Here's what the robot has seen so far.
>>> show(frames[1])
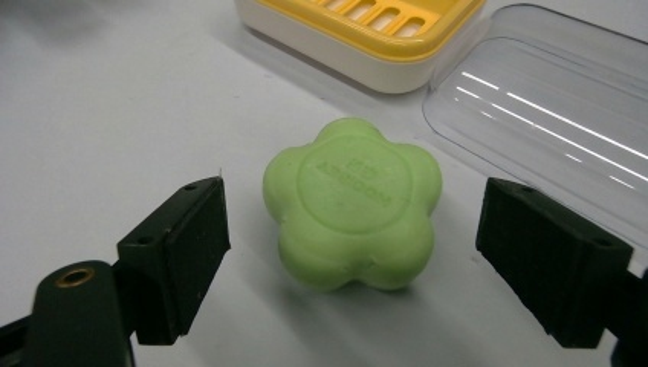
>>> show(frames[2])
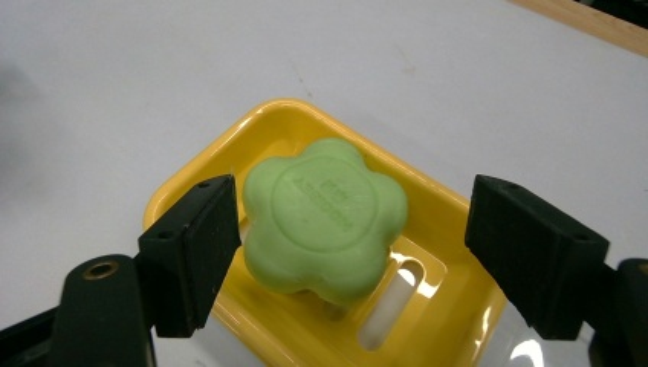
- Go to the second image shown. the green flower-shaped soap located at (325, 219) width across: 5.7 cm.
